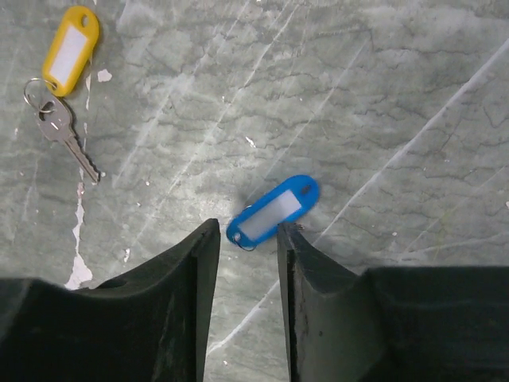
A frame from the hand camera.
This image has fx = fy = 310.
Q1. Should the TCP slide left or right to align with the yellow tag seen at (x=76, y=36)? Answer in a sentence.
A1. Relative to the end effector, the yellow tag seen at (x=76, y=36) falls on the left.

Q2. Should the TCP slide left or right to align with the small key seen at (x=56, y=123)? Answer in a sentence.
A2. Relative to the end effector, the small key seen at (x=56, y=123) falls on the left.

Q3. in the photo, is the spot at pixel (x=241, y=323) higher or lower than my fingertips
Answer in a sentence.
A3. The spot at pixel (x=241, y=323) is lower in the photo.

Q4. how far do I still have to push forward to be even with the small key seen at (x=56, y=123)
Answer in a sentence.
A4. The forward offset of the small key seen at (x=56, y=123) from the gripper's fingertips along the tool axis is 5.7 centimeters.

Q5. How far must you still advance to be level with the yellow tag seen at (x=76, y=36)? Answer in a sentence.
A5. The forward offset of the yellow tag seen at (x=76, y=36) from the gripper's fingertips along the tool axis is 7.7 centimeters.

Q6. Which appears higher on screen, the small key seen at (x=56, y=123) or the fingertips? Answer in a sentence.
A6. In the photo, the small key seen at (x=56, y=123) appears higher than the fingertips.

